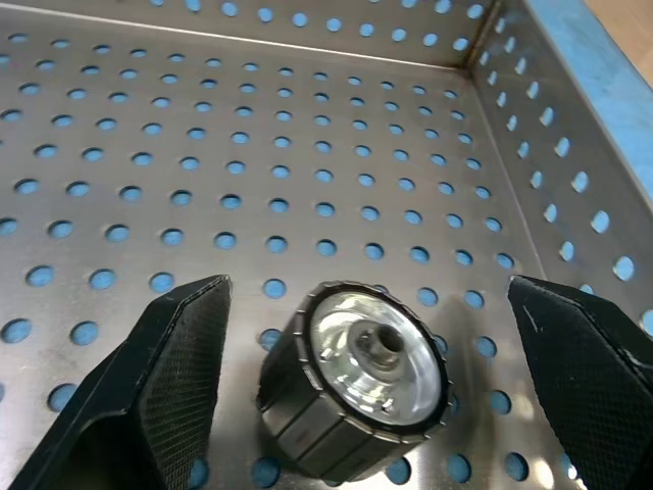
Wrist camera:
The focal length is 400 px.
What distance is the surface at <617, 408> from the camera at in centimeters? It's 6.3 centimeters away.
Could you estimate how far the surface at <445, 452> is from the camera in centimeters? 9.8 centimeters, roughly.
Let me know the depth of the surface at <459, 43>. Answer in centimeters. Depth: 18.8 centimeters.
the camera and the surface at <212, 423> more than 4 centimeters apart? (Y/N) Y
